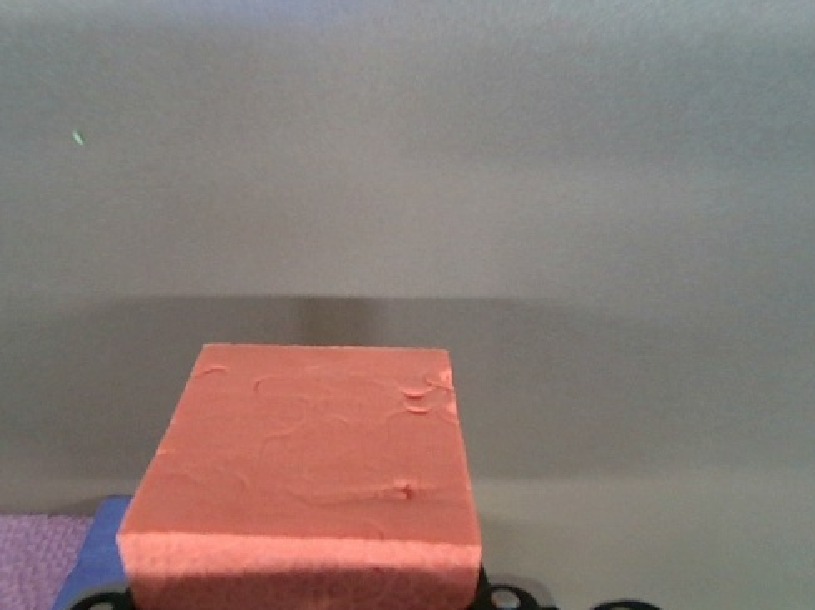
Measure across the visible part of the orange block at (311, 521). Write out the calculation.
Physical size ≈ 5.6 cm
Opposite edges: (123, 521), (476, 521)
Apparent size = 476 - 123 = 353 px
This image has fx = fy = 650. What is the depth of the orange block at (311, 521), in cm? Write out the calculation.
Depth = focal length × physical size / apparent size = 650 × 5.6 / 353 = 10.3 cm
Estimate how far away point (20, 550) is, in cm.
22.6
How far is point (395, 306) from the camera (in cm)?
20.5
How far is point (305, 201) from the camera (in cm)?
18.9
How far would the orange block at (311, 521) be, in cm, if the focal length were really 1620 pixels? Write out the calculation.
Depth = focal length × physical size / apparent size = 1620 × 5.6 / 353 = 25.7 cm
